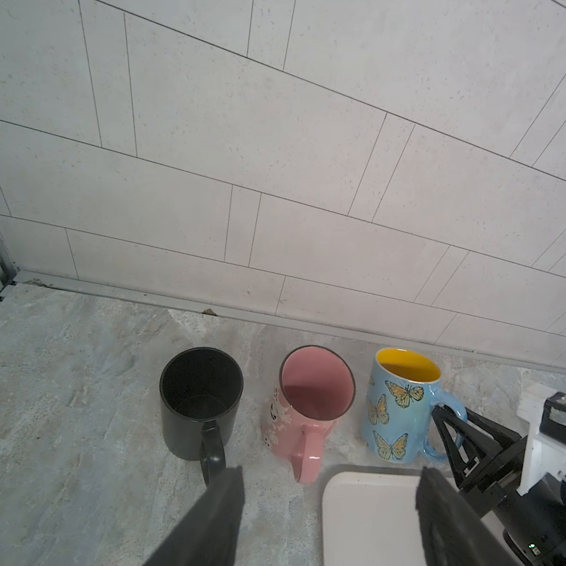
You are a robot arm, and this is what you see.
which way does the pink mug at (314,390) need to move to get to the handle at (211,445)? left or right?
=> Left.
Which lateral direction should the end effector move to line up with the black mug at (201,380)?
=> Left.
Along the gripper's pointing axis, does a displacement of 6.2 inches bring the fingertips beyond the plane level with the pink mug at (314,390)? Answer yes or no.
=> No.
